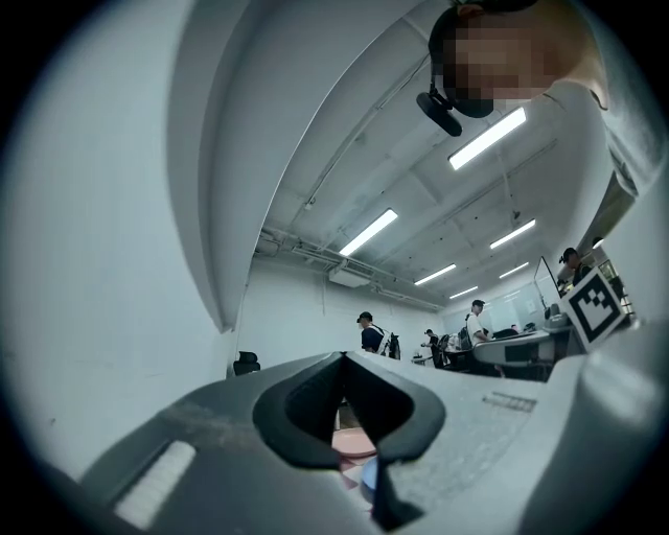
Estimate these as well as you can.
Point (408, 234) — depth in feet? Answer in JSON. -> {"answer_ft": 10.3}
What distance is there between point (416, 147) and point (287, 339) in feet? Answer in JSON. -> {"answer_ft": 11.9}
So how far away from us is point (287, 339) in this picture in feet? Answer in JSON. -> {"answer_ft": 9.0}
